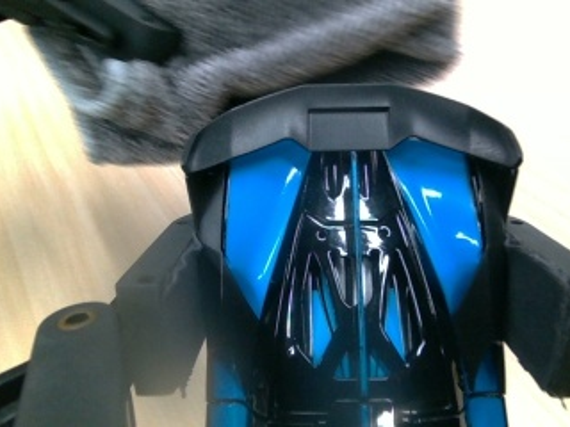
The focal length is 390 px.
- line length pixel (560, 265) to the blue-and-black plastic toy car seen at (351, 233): 3.5 cm
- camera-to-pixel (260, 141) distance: 7.9 cm
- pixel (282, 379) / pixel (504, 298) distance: 4.6 cm
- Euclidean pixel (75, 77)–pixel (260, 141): 8.7 cm
